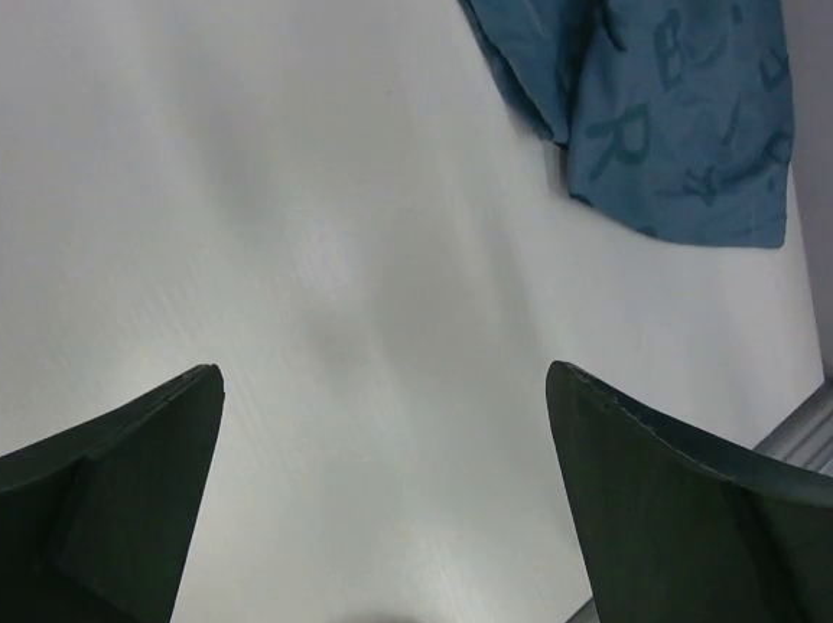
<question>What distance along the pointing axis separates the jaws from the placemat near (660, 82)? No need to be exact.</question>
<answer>33 centimetres</answer>
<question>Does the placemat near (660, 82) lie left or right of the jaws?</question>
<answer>right</answer>
